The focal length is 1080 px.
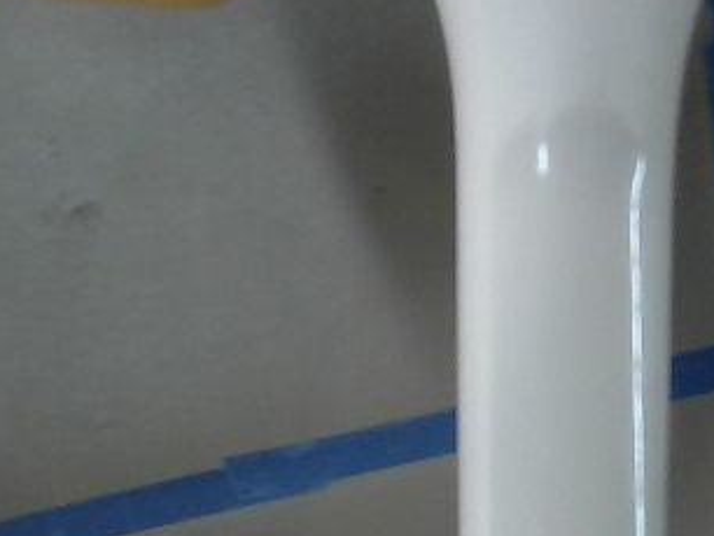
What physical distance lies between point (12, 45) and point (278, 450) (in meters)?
0.082

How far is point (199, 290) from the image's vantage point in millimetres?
186

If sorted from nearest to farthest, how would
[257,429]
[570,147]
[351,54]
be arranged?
[570,147] < [351,54] < [257,429]

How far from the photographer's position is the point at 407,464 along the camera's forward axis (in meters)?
0.201

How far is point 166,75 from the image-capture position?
171mm

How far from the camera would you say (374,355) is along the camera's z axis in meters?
0.192

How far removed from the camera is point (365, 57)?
0.170 meters

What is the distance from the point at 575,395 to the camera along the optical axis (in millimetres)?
118

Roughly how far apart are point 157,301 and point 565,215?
9.1cm

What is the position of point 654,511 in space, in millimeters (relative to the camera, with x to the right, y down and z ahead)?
(34, 28, 121)

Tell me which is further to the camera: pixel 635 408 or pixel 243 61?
pixel 243 61

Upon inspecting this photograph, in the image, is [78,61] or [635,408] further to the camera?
[78,61]

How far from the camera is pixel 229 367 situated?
0.192m

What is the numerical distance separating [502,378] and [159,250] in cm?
8.1

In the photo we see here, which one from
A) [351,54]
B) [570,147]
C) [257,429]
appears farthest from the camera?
[257,429]

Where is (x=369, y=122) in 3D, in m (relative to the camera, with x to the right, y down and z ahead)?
(0.002, -0.023, 0.174)

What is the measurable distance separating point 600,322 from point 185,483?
0.109m

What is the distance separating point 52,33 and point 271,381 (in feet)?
0.219

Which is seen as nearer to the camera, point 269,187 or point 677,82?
point 677,82

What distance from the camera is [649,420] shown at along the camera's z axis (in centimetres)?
12.0

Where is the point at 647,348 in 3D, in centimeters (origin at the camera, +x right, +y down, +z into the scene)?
(3.3, 0.9, 11.9)

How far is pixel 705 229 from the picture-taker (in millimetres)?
181
